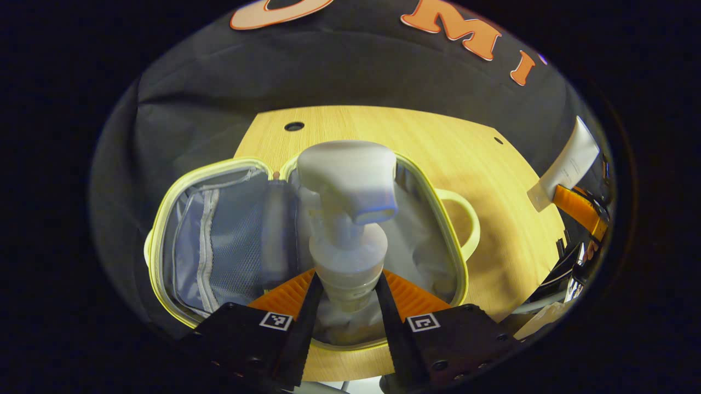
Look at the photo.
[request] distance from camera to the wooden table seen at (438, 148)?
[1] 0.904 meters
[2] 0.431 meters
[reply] 2
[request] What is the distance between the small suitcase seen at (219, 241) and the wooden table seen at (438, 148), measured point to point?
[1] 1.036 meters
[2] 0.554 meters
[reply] 2
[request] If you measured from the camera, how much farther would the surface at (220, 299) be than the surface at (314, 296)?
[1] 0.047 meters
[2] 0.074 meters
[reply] 1
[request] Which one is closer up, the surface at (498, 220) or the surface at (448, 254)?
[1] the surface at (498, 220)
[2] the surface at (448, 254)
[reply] 2
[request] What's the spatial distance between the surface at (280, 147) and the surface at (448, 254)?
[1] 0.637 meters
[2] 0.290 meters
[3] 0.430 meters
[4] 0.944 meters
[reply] 3
